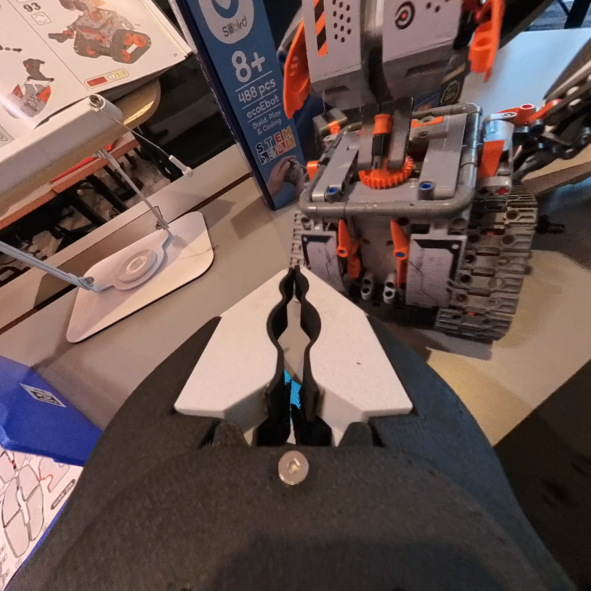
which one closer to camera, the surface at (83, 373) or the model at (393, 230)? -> Pretty sure it's the model at (393, 230).
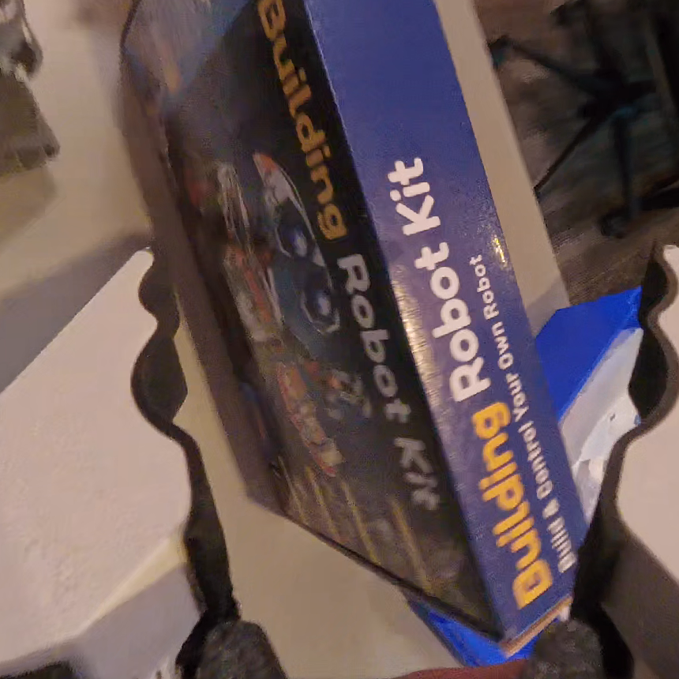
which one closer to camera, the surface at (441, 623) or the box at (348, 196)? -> Pretty sure it's the box at (348, 196).
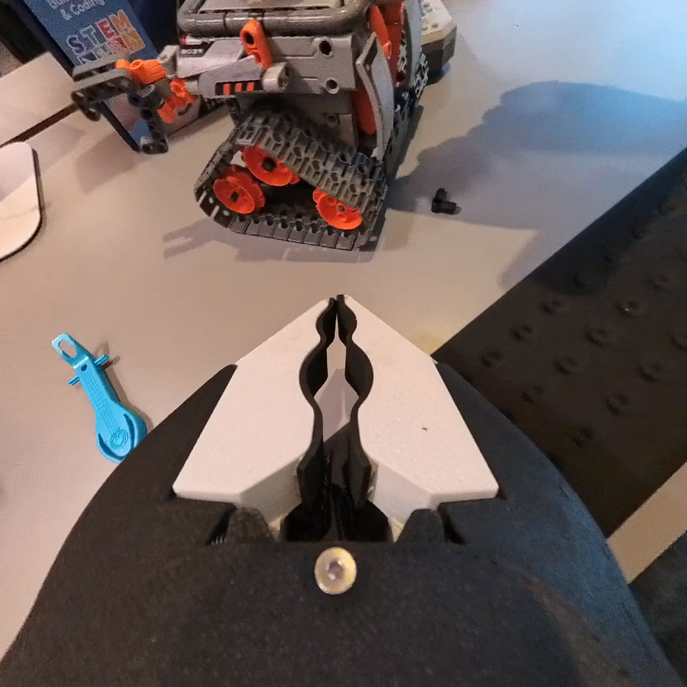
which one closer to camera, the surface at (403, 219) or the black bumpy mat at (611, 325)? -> Pretty sure it's the black bumpy mat at (611, 325).
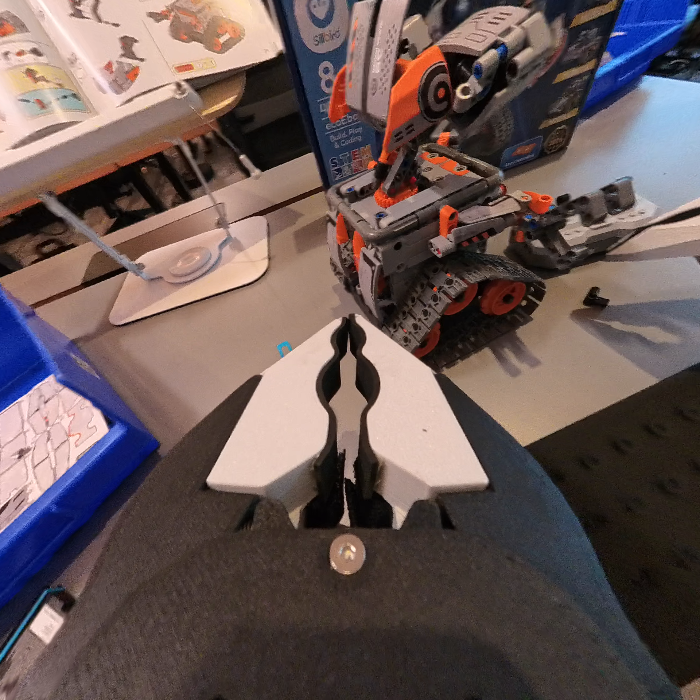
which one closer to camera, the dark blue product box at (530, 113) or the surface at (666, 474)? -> Pretty sure it's the surface at (666, 474).
